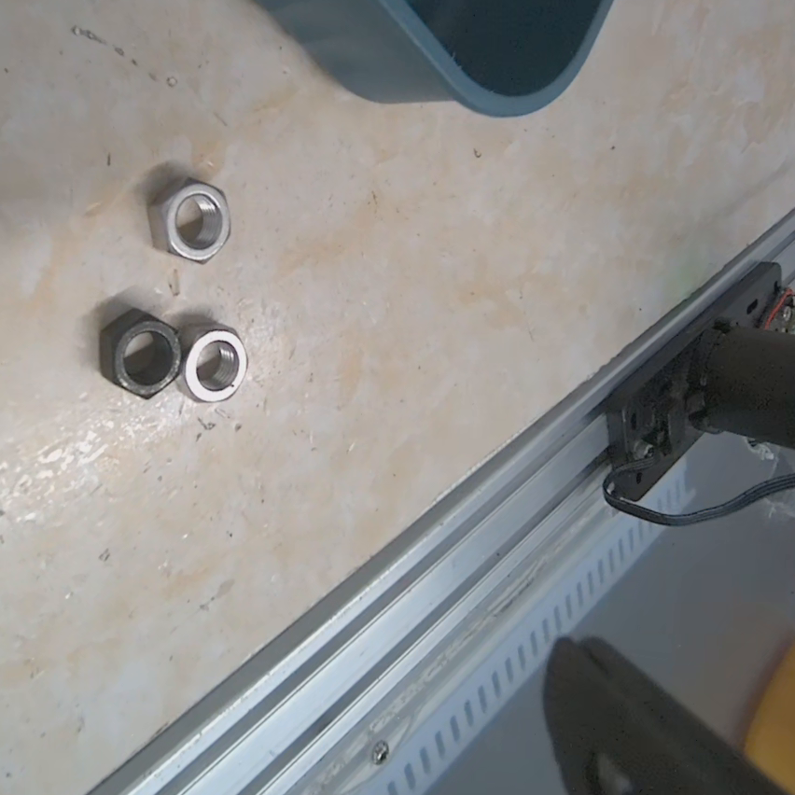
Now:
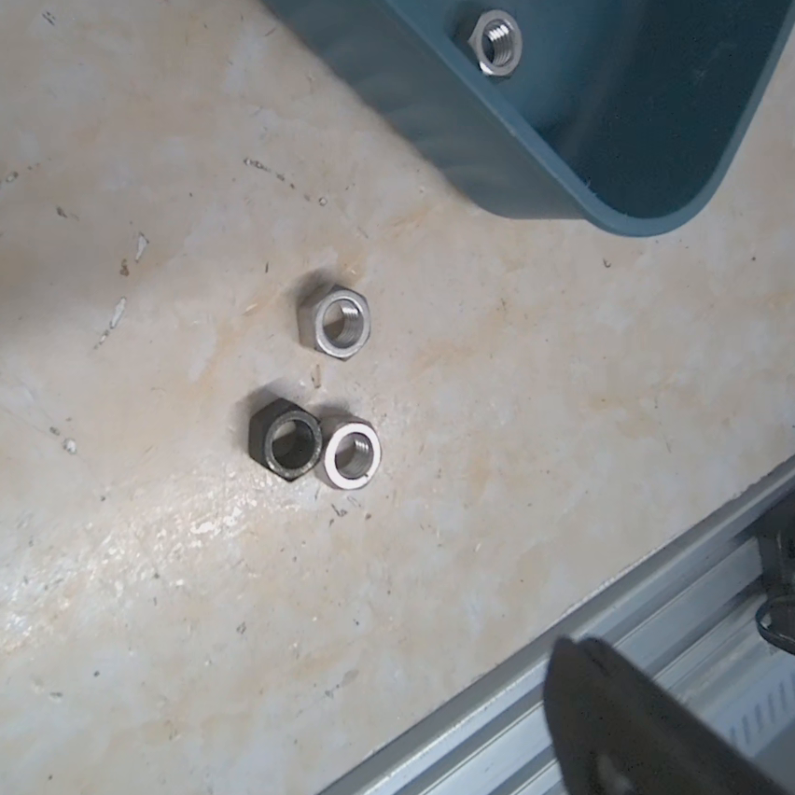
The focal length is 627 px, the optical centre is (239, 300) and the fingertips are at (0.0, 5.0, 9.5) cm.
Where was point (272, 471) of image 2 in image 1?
[127, 389]
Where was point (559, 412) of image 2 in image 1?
[429, 307]
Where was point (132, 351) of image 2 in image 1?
out of view
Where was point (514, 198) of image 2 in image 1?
[383, 78]
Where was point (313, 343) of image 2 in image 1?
[167, 246]
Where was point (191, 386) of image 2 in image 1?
[26, 300]
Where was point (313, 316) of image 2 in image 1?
[165, 215]
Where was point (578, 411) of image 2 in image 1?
[448, 306]
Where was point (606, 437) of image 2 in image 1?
[474, 329]
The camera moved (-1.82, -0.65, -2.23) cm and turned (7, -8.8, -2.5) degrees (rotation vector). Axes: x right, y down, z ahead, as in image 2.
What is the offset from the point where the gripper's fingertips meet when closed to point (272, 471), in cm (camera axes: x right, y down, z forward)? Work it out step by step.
Match in image 1: (127, 389)
Lens distortion: small
Corrected for the turn = (127, 389) rotated by (-7, 8.8, 2.5) degrees = (218, 464)
Parallax in x = 218 − 272 = -54 px
Pixels from centre = 218 − 239 = -21 px
Depth = (focal length × move right − pixels from centre × move ahead) ÷ parallax = (627 × (-1.82) − (-21) × (-2.23)) ÷ (-54) = (-1141.14 − 46.83) ÷ (-54) = -1187.97 ÷ (-54) = 22.0 cm
Right of the camera ≈ 1.2 cm
Down from the camera ≈ 5.6 cm
From the fingertips = (right, down, depth) − fingertips = (1.2, 5.6, 22.0) − (0.0, 5.0, 9.5) = (1.2, 0.6, 12.5) cm
If I closed now, would that point be between the fingertips? no
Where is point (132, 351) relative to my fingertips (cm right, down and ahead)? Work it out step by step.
Match in image 1: out of view, so can't triangulate
Depth by eye ≈ 20.8 cm
Right of the camera = (x − centre x) × depth ÷ focal length = (132 − 239) × 20.8 ÷ 627 = -3.5 cm
Down from the camera = (y − centre y) × depth ÷ focal length = (351 − 300) × 20.8 ÷ 627 = 1.7 cm
From the fingertips = (right, down, depth) − fingertips = (-3.5, 1.7, 20.8) − (0.0, 5.0, 9.5) = (-3.5, -3.3, 11.3) cm
If I closed now, would that point be between the fingertips? no
